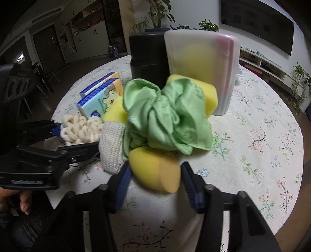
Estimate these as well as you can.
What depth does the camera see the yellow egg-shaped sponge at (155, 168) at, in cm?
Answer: I'd estimate 9.1 cm.
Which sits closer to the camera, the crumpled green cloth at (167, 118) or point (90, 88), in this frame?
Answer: The crumpled green cloth at (167, 118) is closer.
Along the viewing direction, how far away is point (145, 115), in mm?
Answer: Looks like 86 mm.
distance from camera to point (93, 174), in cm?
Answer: Around 12.5 cm.
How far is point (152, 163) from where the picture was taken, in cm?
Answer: I'd estimate 9.3 cm.
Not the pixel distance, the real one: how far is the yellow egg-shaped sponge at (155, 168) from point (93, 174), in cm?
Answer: I get 8.6 cm.
